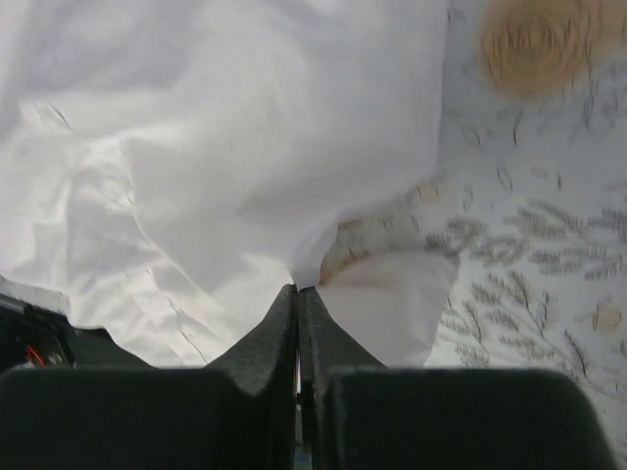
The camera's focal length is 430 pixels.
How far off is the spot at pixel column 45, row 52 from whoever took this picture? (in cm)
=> Approx. 23.7 centimetres.
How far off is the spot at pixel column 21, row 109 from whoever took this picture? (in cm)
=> Approx. 24.6 centimetres.
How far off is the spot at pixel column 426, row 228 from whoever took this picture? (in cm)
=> Approx. 21.7 centimetres.
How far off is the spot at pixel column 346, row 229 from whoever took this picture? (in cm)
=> Approx. 23.9 centimetres.
